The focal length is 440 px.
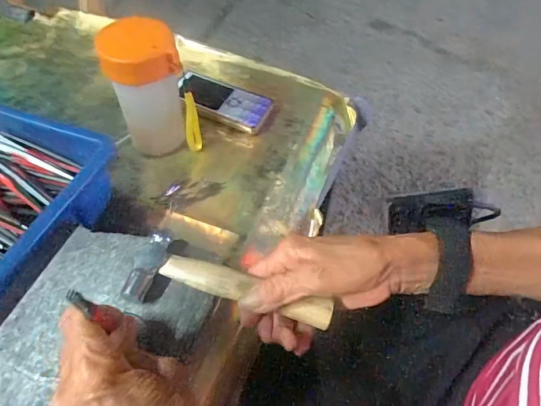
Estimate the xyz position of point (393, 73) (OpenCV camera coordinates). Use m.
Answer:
(0.445, -0.470, 1.581)

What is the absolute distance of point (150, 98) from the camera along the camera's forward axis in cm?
43.6

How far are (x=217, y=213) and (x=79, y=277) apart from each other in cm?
15.2

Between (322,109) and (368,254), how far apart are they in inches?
11.84

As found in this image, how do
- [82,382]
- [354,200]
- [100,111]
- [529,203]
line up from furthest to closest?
[529,203] > [354,200] > [100,111] > [82,382]

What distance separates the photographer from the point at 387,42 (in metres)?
1.628

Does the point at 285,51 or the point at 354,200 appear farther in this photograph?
the point at 285,51

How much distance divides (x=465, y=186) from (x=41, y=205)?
1207 millimetres

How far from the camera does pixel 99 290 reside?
12.89 inches

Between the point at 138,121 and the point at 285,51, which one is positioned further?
the point at 285,51

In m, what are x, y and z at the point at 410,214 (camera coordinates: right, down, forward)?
(0.385, 0.031, 1.198)

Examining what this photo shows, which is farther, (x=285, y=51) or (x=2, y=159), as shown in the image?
(x=285, y=51)

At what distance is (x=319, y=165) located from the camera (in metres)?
0.507

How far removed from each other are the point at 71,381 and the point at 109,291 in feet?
0.425

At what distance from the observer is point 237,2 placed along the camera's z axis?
147.5 centimetres

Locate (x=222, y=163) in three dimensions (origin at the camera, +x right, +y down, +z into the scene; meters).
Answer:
(-0.054, -0.045, 0.491)

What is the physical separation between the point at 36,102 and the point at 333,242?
1.387ft

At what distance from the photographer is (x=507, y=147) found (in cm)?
135.2

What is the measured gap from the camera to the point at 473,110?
4.791ft

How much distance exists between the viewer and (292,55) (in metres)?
1.550

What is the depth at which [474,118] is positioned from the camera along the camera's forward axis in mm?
1421

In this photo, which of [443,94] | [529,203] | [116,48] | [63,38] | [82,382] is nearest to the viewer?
[82,382]

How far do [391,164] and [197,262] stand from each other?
103.0 cm
